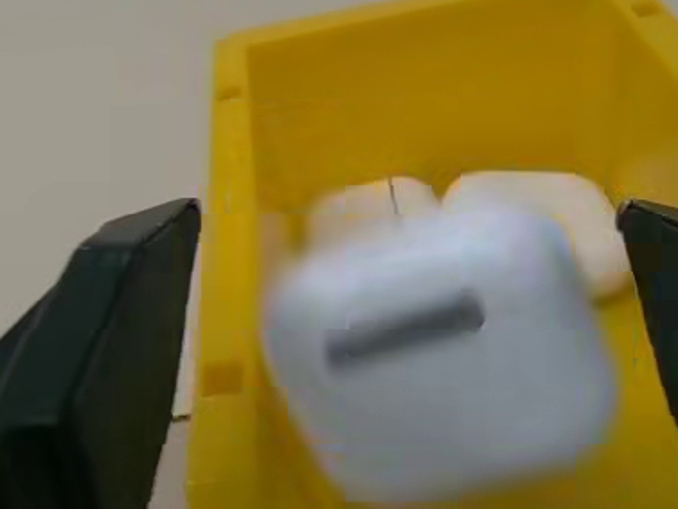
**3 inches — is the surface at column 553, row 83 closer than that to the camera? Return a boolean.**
false

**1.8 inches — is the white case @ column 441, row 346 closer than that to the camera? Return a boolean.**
false

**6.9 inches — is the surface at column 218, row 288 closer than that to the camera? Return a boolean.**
true

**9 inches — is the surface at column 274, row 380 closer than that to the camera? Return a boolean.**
true

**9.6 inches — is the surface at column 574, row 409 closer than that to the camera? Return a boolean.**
true

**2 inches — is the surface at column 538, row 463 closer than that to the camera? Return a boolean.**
false

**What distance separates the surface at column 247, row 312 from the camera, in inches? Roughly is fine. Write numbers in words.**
five inches

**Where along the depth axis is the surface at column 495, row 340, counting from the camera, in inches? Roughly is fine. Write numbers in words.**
four inches

